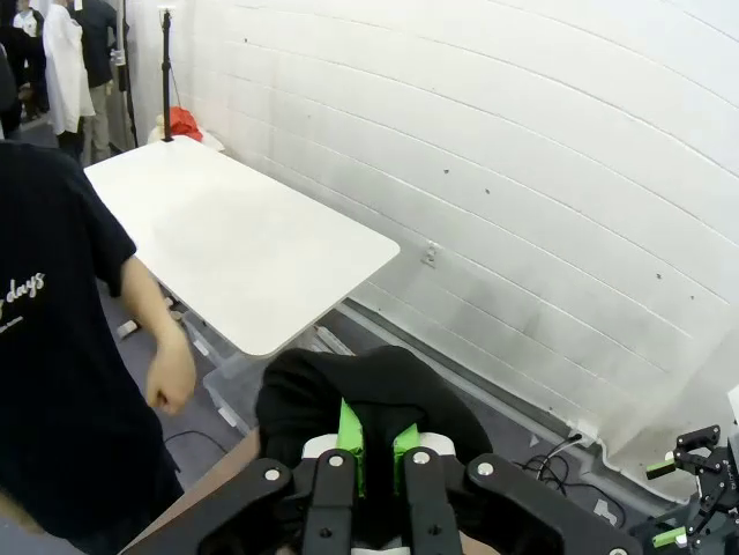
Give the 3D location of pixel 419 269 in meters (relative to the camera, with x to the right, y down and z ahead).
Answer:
(0.232, -0.048, 1.860)

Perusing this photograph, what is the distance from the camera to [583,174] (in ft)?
4.04

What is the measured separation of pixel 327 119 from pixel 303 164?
29.6 centimetres

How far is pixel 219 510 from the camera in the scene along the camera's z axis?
8.5 centimetres

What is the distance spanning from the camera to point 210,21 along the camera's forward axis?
1865 mm

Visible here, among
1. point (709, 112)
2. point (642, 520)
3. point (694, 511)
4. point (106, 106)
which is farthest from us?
point (106, 106)

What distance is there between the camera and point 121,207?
3.911ft

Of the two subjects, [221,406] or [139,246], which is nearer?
[139,246]

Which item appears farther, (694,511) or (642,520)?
(642,520)

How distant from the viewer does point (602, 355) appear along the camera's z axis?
1485mm

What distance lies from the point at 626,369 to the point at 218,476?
1530 mm

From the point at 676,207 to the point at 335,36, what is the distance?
1.44 m

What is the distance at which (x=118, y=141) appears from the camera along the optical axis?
2.87m

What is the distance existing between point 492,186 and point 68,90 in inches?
91.84

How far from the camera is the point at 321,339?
2023mm

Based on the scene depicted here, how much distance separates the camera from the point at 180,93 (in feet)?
7.58

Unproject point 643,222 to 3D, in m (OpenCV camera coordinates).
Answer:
(0.922, -0.194, 1.172)

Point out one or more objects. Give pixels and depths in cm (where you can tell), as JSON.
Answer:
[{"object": "black garment", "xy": [348, 389]}, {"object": "white table", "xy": [243, 243], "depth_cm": 114.1}]
